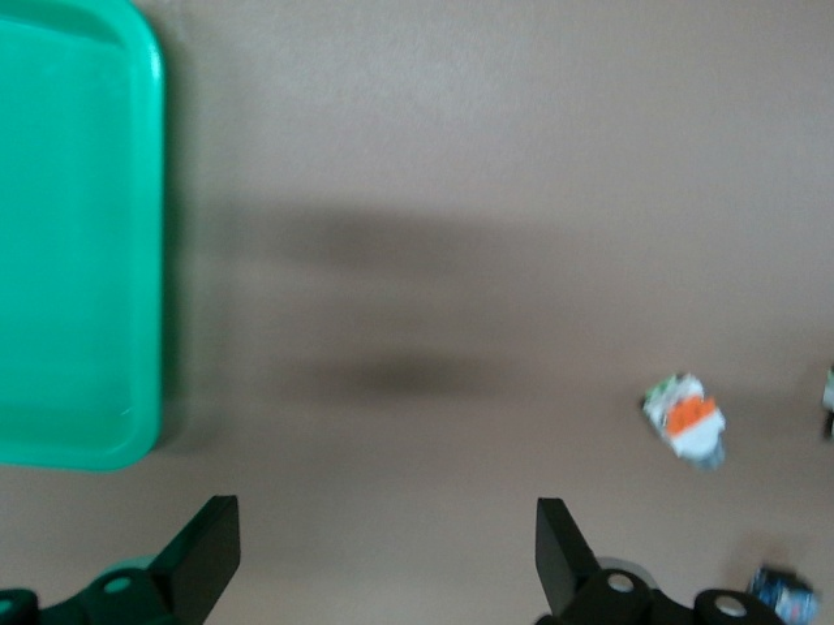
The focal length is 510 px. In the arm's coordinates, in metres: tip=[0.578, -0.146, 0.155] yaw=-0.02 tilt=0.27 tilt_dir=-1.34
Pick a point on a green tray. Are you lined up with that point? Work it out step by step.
Green tray: at (72, 233)
Spot straight below the gripper: (385, 327)
Gap right in the picture ≈ -0.173 m
Gap up in the picture ≈ 0.067 m
Picture right, in the arm's axes = (cos(yaw), sin(yaw)) = (cos(-0.02), sin(-0.02)) = (1.000, -0.020)
Picture up, in the arm's axes = (-sin(yaw), cos(yaw)) = (0.020, 1.000)
Move = gap right × picture right + gap up × picture up = -0.173 × (1.000, -0.020) + 0.067 × (0.020, 1.000) = (-0.172, 0.070) m
New position = tip + move = (0.578, -0.146) + (-0.172, 0.070) = (0.406, -0.076) m
Length of the move = √((-0.172)² + 0.070²) = 0.186 m
Lined up (within 0.02 m)? 0.186 ≥ 0.02, so no
